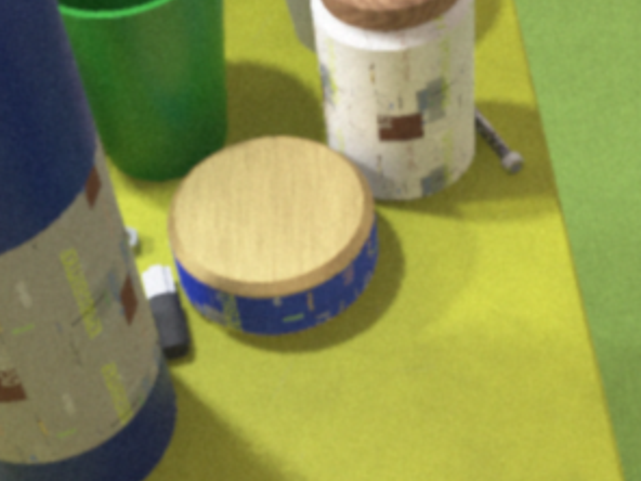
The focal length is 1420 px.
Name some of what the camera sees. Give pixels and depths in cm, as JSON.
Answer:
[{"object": "plug", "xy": [167, 313], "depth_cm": 57.8}]

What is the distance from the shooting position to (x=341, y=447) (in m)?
0.547

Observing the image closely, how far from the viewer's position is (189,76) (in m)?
0.592

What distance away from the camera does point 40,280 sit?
43.5 centimetres

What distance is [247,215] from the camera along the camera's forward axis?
0.578 metres
